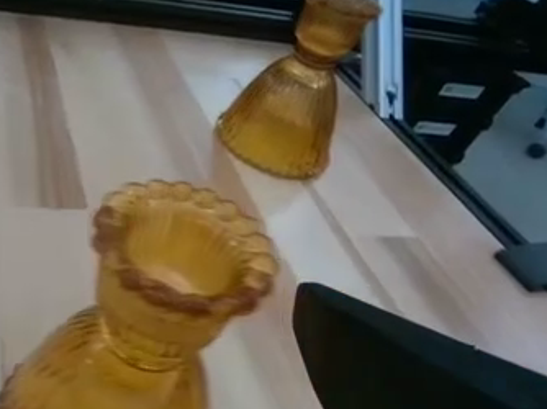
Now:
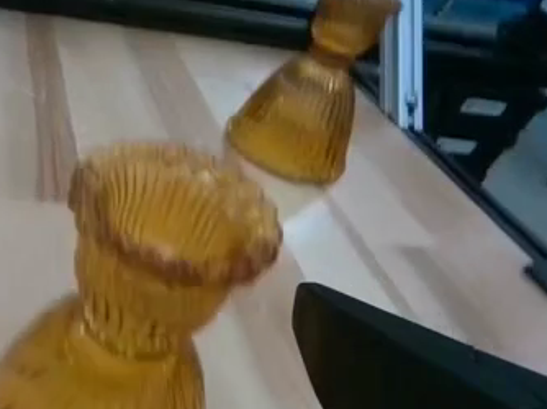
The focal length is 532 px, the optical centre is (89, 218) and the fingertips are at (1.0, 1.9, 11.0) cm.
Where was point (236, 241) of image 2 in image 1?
[238, 272]
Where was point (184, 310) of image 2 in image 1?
[193, 333]
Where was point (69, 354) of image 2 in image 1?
[91, 362]
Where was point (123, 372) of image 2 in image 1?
[141, 380]
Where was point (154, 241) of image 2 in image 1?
[166, 272]
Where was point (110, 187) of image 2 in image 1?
[127, 226]
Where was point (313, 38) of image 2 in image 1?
[298, 41]
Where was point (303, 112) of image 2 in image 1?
[290, 111]
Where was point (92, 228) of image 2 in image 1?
[121, 268]
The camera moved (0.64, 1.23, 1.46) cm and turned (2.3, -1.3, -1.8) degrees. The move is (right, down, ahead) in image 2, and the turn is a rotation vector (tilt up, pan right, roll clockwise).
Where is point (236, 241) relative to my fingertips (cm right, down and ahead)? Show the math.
Same point in image 1: (238, 272)
Lens distortion: small
Corrected for the turn = (238, 272) rotated by (-2.3, 1.3, 1.8) degrees = (250, 299)
Disparity in y = 299 - 241 = 58 px
Pixels from centre = 299 - 218 = 81 px
Depth = (focal length * move down - pixels from centre * move ahead) / disparity = (532 * 1.23 - 81 * 1.46) / 58 = (654.36 - 118.26) / 58 = 536.1 / 58 = 9.2 cm
Right of the camera = (x - centre x) * depth / focal length = (236 - 89) * 9.2 / 532 = 2.5 cm
Down from the camera = (y - centre y) * depth / focal length = (241 - 218) * 9.2 / 532 = 0.4 cm
From the fingertips = (right, down, depth) - fingertips = (2.5, 0.4, 9.2) - (1.0, 1.9, 11.0) = (1.5, -1.5, -1.8) cm
Between the fingers? no
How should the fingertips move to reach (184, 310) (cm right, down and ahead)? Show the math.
Same point in image 1: (193, 333)
Lens distortion: small
Corrected for the turn = (193, 333) rotated by (-2.3, 1.3, 1.8) degrees = (203, 360)
Disparity in y = 360 - 310 = 50 px
Pixels from centre = 360 - 218 = 142 px
Depth = (focal length * move down - pixels from centre * move ahead) / disparity = (532 * 1.23 - 142 * 1.46) / 50 = (654.36 - 207.32) / 50 = 447.04 / 50 = 8.9 cm
Right of the camera = (x - centre x) * depth / focal length = (184 - 89) * 8.9 / 532 = 1.6 cm
Down from the camera = (y - centre y) * depth / focal length = (310 - 218) * 8.9 / 532 = 1.5 cm
From the fingertips = (right, down, depth) - fingertips = (1.6, 1.5, 8.9) - (1.0, 1.9, 11.0) = (0.6, -0.4, -2.1) cm
Between the fingers? maybe
